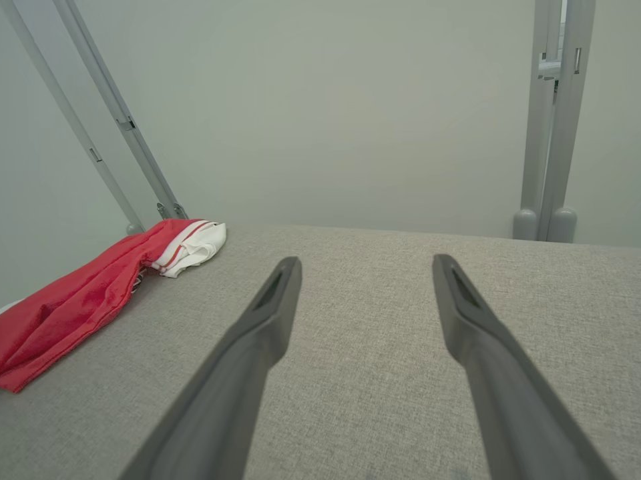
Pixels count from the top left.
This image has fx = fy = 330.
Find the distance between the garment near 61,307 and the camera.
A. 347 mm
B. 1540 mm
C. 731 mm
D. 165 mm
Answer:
A
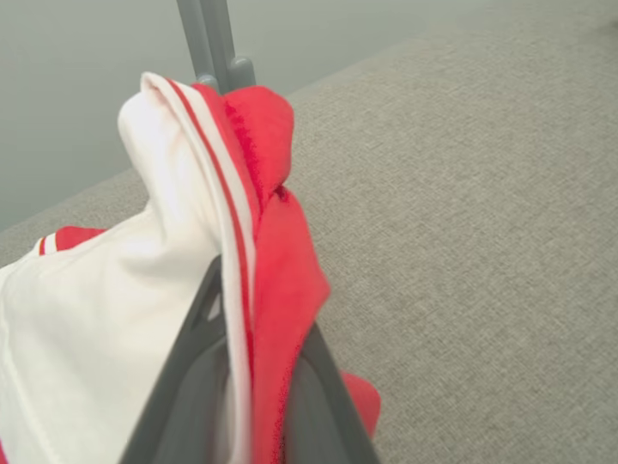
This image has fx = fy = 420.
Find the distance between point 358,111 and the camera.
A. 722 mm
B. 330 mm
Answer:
B
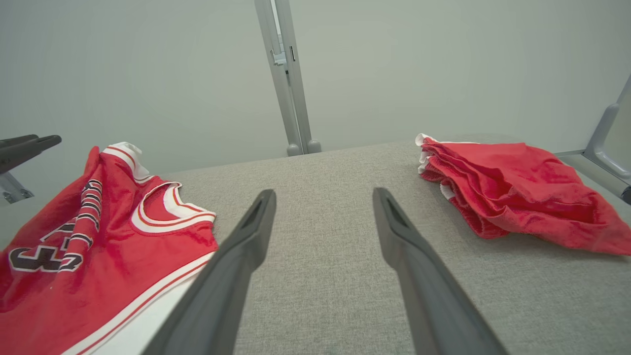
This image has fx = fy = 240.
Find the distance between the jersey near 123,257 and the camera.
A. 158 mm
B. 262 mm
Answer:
B
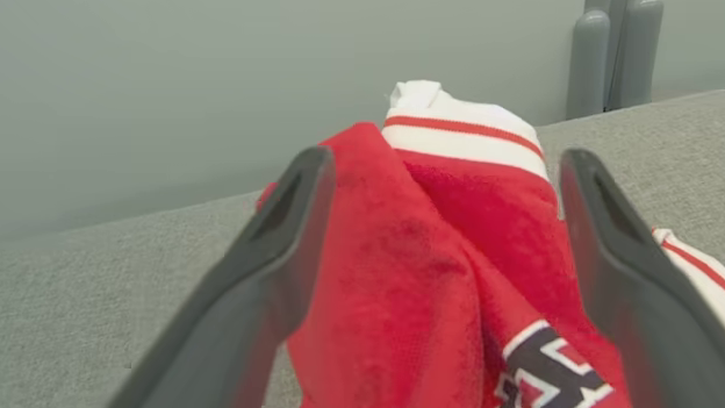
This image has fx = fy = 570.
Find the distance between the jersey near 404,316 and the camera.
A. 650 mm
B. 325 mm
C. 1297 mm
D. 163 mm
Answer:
D
